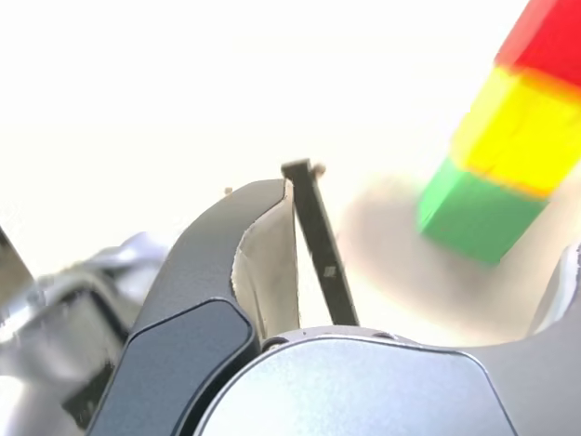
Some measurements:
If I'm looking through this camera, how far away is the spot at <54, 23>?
22.5 cm

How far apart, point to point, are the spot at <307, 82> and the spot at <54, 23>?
16.6 cm

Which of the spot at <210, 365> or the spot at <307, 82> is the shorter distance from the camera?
The spot at <210, 365>

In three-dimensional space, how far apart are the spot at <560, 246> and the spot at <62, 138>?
33.0 cm

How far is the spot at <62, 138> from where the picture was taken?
26.2 cm

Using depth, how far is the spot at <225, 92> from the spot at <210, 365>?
18.4 cm

